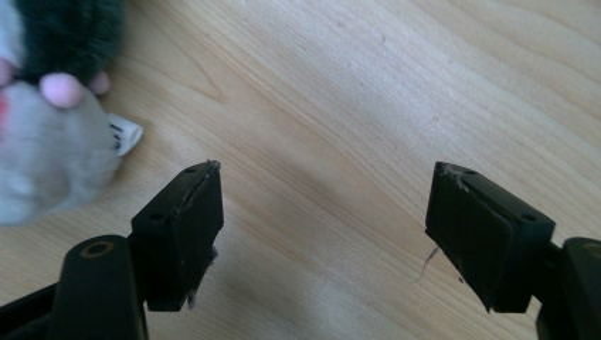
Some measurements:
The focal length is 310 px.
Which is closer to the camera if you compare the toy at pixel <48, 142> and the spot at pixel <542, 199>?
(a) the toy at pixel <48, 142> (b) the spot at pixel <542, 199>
(a)
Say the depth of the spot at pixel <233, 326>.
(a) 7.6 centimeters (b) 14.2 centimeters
(b)
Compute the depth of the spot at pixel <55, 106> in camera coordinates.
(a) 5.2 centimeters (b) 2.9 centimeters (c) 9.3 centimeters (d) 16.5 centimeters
(c)
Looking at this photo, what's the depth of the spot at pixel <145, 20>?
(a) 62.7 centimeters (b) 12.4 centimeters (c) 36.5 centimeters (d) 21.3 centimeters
(b)
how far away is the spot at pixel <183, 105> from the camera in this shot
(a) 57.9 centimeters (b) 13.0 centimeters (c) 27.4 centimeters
(b)
